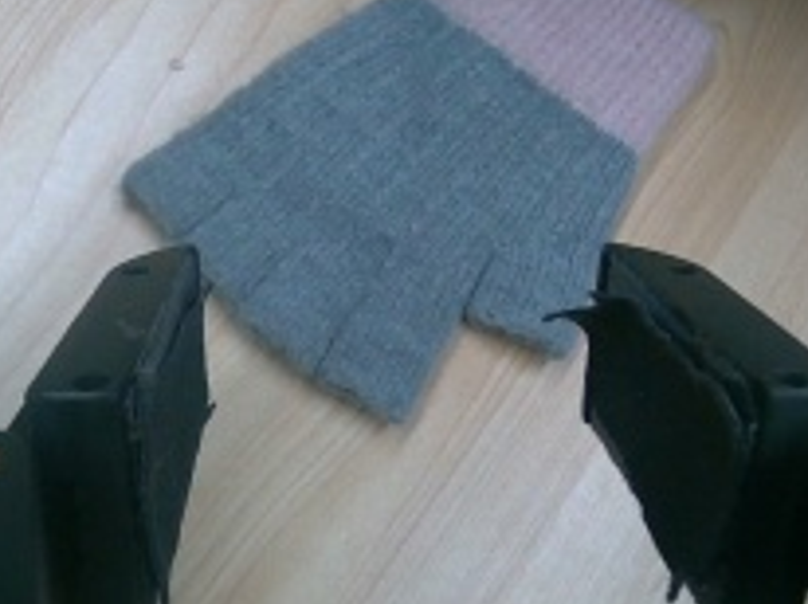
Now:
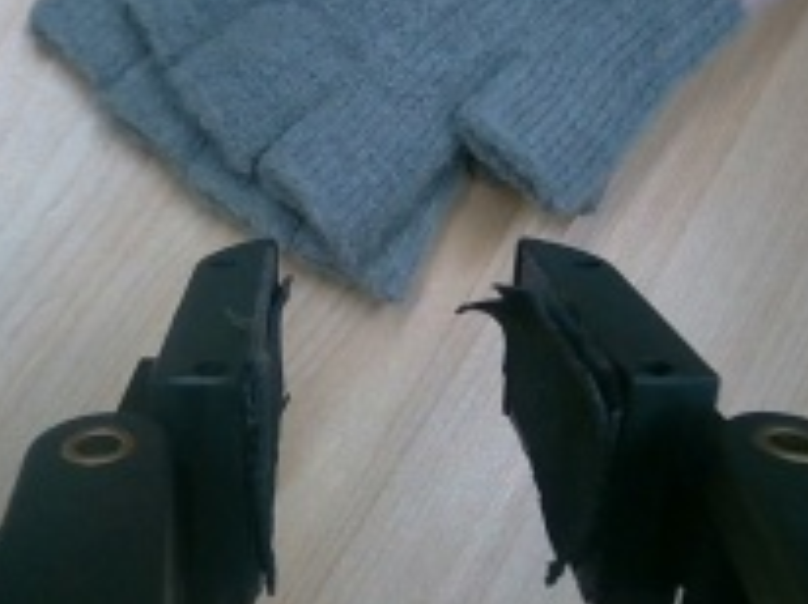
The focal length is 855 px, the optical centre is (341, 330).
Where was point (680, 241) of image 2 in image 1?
hidden
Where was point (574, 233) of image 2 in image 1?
[548, 375]
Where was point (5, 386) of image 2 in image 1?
hidden
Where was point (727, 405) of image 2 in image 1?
hidden
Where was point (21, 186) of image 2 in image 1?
hidden
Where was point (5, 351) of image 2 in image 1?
hidden
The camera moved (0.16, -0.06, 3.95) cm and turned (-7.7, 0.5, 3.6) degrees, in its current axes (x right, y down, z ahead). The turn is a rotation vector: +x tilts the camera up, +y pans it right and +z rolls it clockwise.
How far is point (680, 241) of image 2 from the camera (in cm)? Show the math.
Match in image 1: hidden, so can't triangulate
Depth by eye: about 18.6 cm
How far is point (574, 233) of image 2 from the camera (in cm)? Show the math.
Match in image 1: (548, 375)
Lens distortion: small
Corrected for the turn = (548, 375) rotated by (7.7, -0.5, -3.6) degrees = (540, 247)
Disparity in x = 540 - 574 = -34 px
Pixels from centre = 540 - 341 = 199 px
Depth = (focal length * move right - pixels from centre * move ahead) / disparity = (855 * 0.16 - 199 * 3.95) / (-34) = (136.8 - 786.05) / (-34) = -649.25 / (-34) = 19.1 cm
